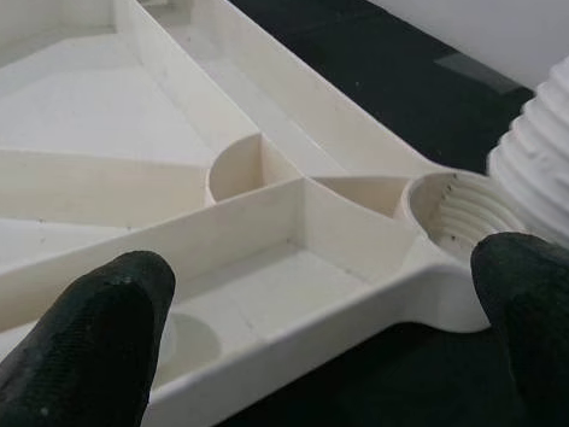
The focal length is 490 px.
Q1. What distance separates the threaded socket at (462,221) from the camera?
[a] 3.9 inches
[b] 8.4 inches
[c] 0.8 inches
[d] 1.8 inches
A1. [b]

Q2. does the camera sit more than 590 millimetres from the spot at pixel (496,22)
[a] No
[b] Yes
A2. [a]

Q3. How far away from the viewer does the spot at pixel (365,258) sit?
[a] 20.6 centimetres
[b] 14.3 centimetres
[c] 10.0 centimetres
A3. [a]

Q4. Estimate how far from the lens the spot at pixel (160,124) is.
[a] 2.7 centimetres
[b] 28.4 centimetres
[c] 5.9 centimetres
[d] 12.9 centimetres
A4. [b]

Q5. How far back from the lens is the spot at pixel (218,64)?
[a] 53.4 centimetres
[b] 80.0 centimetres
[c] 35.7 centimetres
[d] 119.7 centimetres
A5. [c]

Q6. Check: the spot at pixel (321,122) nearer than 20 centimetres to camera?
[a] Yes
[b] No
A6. [b]

